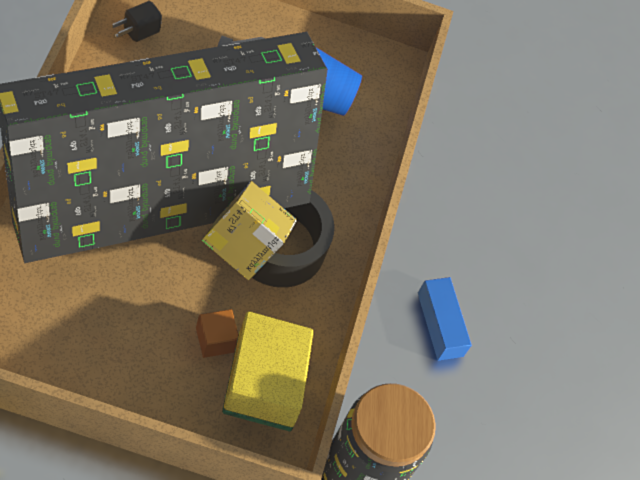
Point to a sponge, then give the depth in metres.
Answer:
(268,372), 1.197 metres

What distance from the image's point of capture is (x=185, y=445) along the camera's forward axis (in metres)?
1.177

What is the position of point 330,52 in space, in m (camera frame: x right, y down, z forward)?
(0.012, -0.222, 1.506)

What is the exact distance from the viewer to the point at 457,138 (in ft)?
4.871

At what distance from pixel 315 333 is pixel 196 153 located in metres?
0.239

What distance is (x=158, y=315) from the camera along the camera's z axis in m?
1.299

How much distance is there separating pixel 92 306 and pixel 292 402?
0.248m

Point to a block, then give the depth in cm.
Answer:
(444, 318), 133.0 cm

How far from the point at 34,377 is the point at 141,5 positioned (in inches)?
17.85

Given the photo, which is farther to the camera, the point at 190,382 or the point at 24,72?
the point at 24,72

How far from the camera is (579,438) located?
4.353 feet

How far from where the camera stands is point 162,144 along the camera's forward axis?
1187 millimetres

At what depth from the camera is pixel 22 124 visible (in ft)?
3.627

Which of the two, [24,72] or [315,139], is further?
[24,72]

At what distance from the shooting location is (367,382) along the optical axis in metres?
1.311

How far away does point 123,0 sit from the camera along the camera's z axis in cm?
148.5

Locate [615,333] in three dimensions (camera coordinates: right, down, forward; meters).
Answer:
(0.324, 0.103, 1.397)

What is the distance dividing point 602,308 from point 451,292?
186mm

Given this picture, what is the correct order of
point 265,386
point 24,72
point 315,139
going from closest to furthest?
1. point 265,386
2. point 315,139
3. point 24,72
